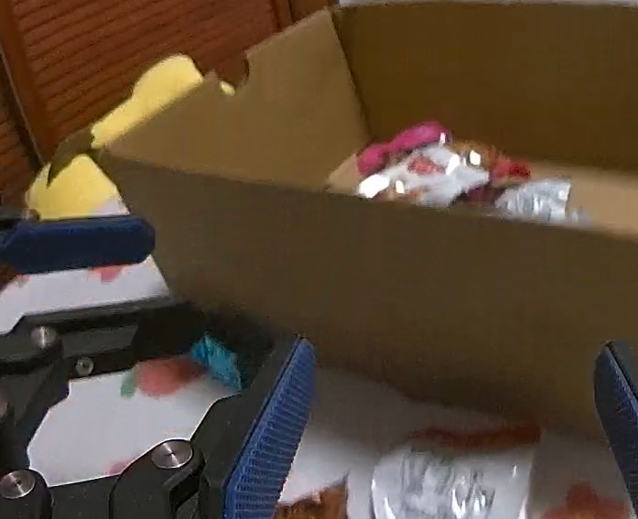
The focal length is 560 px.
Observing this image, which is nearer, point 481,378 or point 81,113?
point 481,378

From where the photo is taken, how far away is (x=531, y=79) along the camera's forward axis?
1.164 feet

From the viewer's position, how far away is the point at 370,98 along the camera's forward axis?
449mm

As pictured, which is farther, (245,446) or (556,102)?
(556,102)

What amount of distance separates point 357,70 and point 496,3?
0.444 ft

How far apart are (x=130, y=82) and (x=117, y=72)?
3.5 centimetres

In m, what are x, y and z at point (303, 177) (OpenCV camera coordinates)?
(-0.012, -0.060, 0.417)

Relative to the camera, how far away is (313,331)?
0.895 feet

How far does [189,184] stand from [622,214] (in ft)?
0.845

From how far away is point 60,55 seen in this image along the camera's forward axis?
2.832ft

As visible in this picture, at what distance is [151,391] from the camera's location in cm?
31.6

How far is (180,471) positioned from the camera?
0.081 metres

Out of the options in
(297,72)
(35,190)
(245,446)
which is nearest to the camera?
(245,446)

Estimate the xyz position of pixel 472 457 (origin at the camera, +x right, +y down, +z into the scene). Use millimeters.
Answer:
(57, 79, 206)

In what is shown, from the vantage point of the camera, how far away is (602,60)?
31.5cm

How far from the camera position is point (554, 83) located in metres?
0.346

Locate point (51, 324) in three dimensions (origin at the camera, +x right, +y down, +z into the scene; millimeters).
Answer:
(-77, 19, 147)

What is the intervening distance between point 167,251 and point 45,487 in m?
0.241

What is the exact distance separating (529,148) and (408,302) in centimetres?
23.4

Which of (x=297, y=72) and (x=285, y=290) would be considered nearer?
(x=285, y=290)

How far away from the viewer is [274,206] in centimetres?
21.8

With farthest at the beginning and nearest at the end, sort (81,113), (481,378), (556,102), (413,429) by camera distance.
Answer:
(81,113), (556,102), (413,429), (481,378)

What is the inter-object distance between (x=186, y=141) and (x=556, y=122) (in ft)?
0.824
